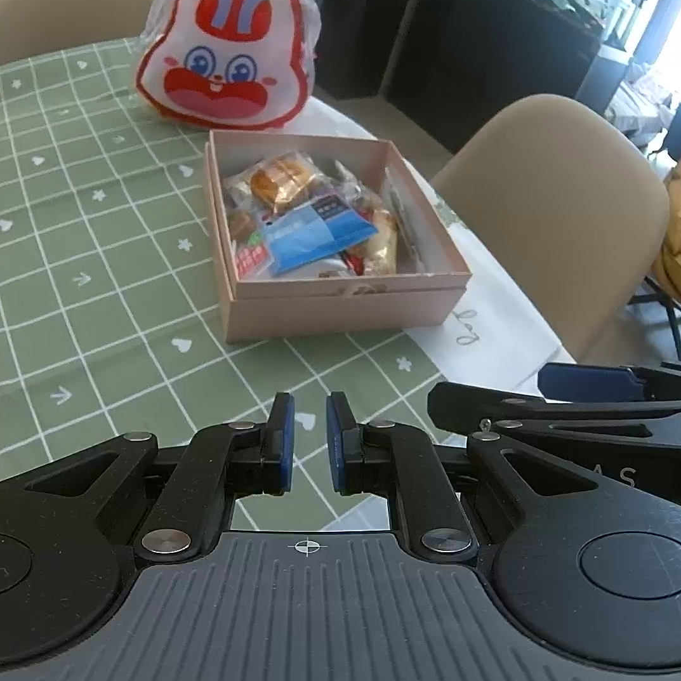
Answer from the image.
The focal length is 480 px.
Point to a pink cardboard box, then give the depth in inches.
(341,306), 14.2 inches
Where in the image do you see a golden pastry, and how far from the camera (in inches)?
(281,181), 15.9 inches
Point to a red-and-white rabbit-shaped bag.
(228,54)
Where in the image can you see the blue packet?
(314,237)
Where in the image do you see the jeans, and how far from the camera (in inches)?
I can't find the jeans in this picture.
